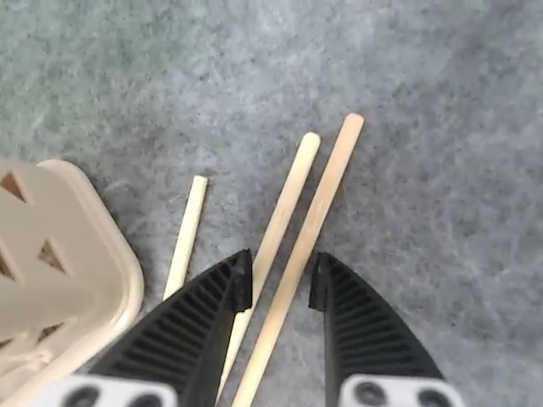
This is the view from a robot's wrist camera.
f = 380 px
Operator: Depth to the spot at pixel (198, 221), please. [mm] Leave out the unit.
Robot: 133
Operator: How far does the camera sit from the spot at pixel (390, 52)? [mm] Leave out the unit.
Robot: 121
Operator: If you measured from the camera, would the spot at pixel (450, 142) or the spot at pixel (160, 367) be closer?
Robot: spot at pixel (160, 367)
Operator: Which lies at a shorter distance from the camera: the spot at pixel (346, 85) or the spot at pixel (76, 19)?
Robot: spot at pixel (346, 85)
